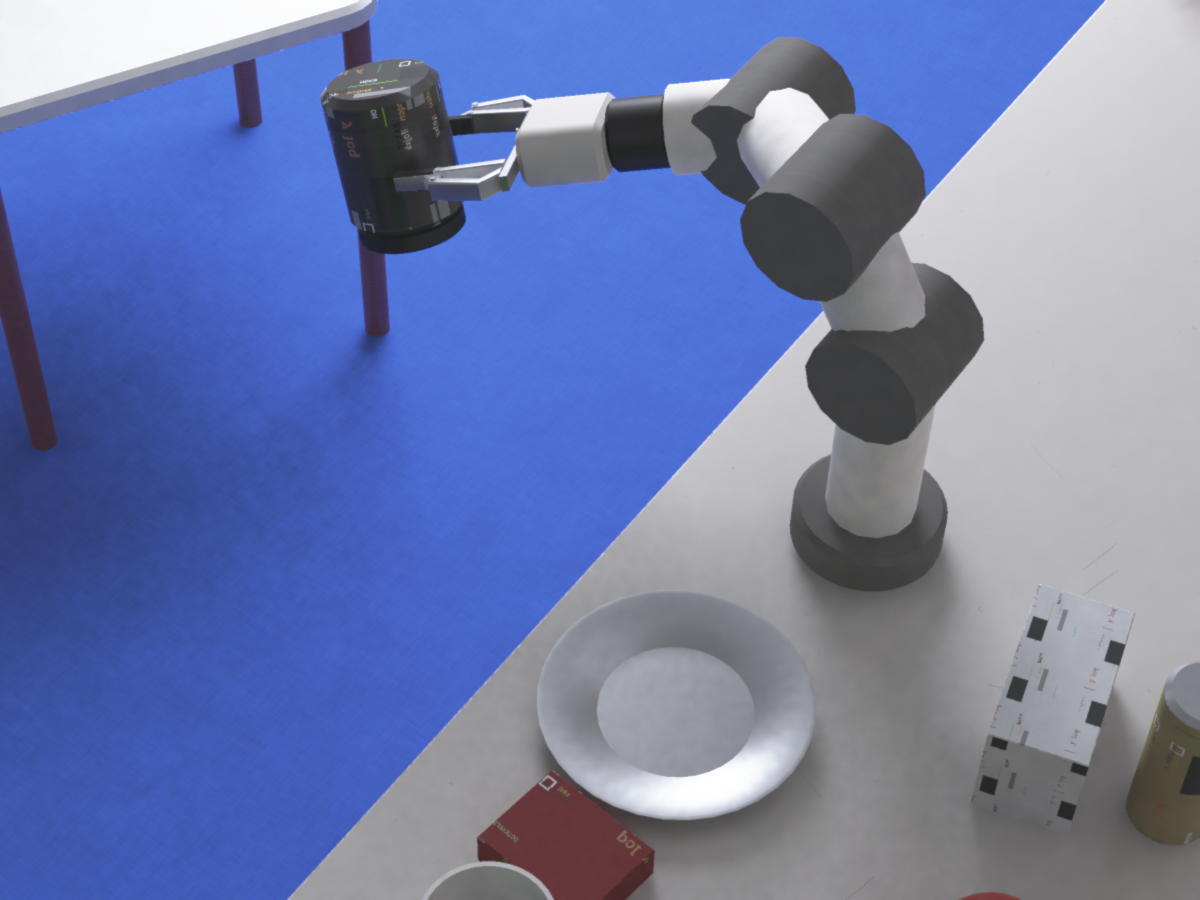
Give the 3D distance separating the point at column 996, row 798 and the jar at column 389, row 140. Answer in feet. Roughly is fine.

2 ft

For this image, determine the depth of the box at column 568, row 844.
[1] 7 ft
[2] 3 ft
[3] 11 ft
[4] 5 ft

[4]

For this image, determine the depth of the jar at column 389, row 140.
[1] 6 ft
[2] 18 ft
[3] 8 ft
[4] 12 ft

[1]

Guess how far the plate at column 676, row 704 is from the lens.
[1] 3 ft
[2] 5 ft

[2]

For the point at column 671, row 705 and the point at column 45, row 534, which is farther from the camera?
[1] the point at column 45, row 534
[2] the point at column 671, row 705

[1]

